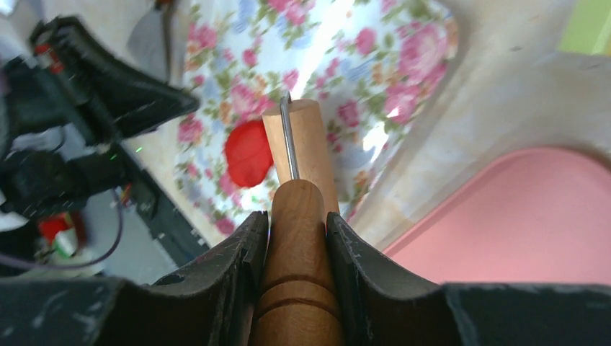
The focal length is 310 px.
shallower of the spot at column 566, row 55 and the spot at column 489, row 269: the spot at column 566, row 55
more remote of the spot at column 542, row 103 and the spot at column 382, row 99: the spot at column 382, row 99
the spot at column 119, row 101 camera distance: 28.1 cm
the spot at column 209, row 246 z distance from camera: 43.4 cm
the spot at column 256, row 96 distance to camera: 27.8 cm
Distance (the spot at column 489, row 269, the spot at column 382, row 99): 13.6 cm
